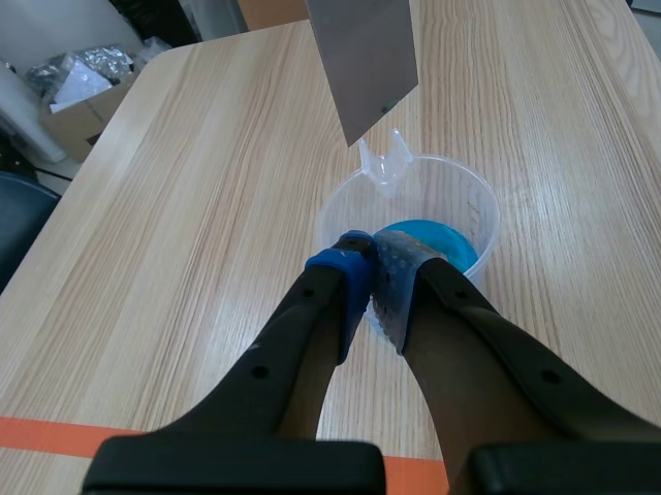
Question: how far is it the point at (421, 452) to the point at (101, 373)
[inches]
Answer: Estimated: 9.5 inches.

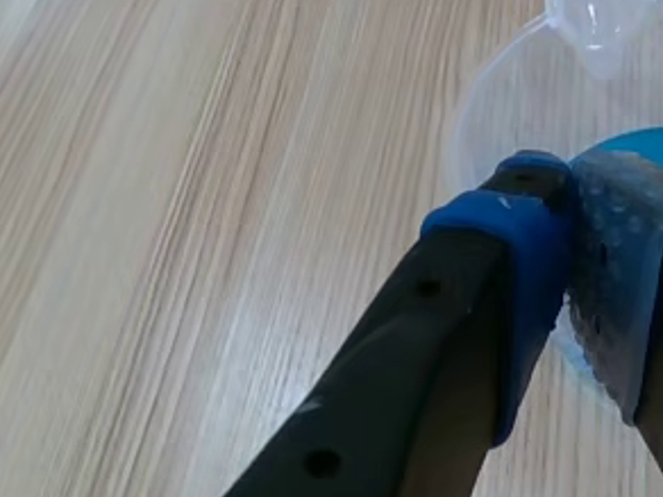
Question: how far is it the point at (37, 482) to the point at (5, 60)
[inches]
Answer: Estimated: 9.3 inches.

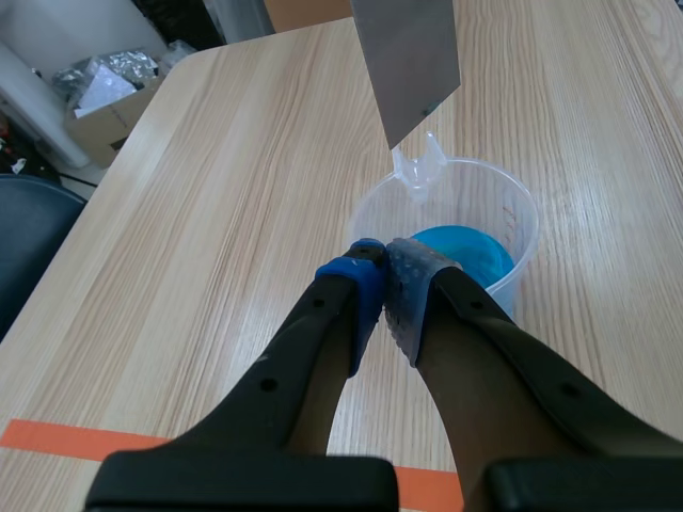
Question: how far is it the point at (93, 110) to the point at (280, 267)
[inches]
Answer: Estimated: 76.9 inches.

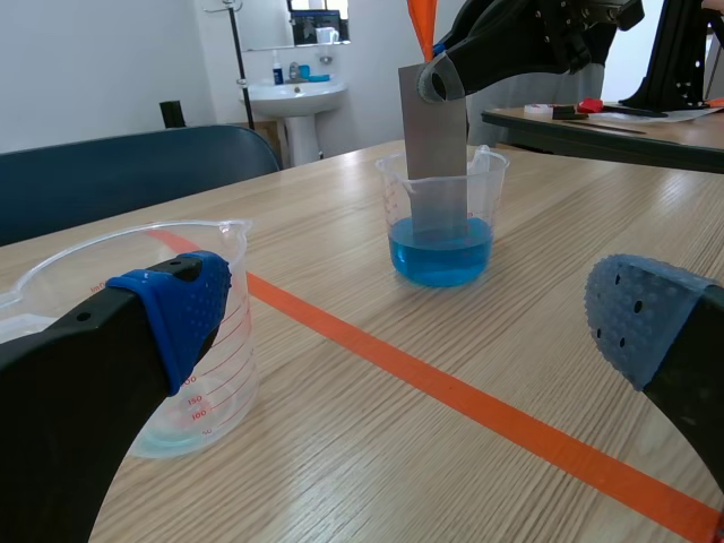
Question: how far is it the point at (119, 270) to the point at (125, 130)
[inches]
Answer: Estimated: 90.4 inches.

